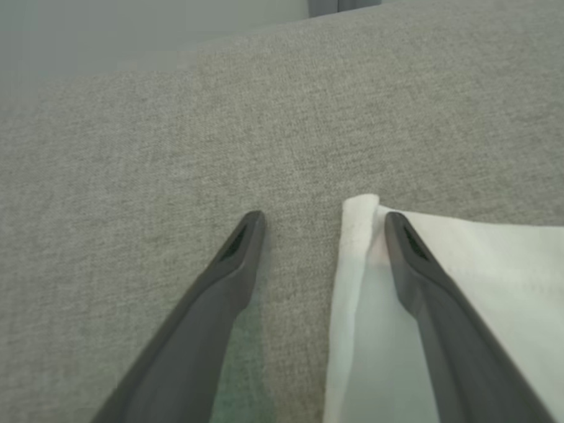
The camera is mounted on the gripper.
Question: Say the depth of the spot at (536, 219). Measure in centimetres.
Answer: Roughly 8.4 cm.

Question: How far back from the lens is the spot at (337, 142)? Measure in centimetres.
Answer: Roughly 10.6 cm.

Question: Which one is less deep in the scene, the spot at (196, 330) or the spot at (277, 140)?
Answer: The spot at (196, 330).

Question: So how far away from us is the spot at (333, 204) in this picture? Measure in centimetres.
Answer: Roughly 9.7 cm.

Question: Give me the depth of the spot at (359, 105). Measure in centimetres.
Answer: Roughly 11.1 cm.

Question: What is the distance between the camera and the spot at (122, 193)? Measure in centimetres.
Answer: Roughly 11.3 cm.

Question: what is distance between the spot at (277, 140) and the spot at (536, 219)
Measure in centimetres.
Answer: Roughly 8.9 cm.

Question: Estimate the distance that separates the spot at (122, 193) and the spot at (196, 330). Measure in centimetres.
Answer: Roughly 6.7 cm.

